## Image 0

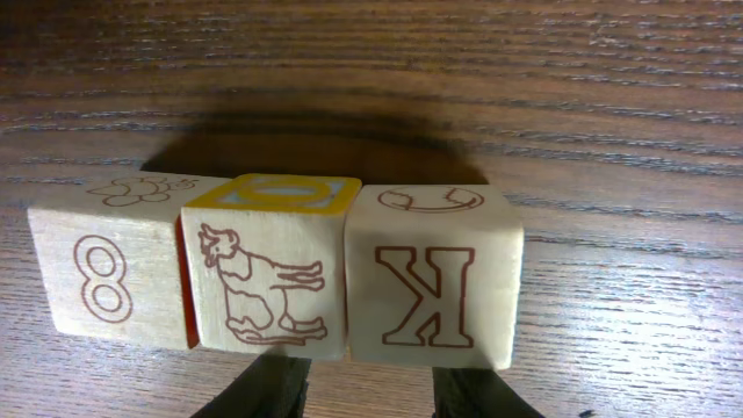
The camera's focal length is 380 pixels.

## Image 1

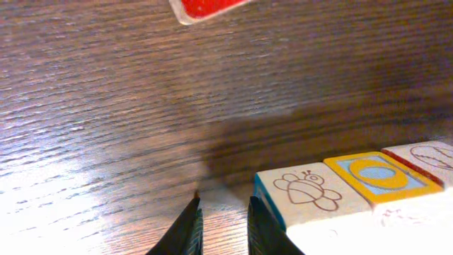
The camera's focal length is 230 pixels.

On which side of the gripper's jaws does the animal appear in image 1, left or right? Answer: right
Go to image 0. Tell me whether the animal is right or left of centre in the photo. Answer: left
